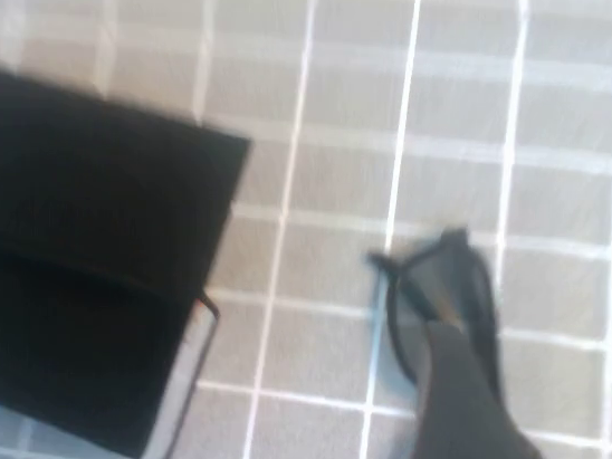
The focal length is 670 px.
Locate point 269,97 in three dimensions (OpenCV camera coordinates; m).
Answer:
(-0.018, -0.066, 0.340)

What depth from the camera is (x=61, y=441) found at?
297mm

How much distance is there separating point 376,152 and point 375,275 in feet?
0.201

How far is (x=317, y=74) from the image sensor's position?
34.2 centimetres

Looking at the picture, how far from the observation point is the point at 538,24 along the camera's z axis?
34.1 cm

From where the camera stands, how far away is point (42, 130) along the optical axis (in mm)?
301

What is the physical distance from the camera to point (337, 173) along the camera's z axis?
0.327 metres

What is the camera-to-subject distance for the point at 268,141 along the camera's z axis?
1.093ft

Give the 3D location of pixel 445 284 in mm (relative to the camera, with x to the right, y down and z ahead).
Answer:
(64, 25, 308)

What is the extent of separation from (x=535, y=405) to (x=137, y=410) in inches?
6.58

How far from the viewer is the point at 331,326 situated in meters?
0.306

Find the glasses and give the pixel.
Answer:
(441, 292)

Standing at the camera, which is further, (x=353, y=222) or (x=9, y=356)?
(x=353, y=222)

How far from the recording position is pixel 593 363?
0.295 m

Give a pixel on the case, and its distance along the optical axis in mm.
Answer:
(74,248), 280 mm

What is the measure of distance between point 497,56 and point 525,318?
0.131m

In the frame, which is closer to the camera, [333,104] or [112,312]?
[112,312]

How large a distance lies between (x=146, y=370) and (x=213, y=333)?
1.76 inches
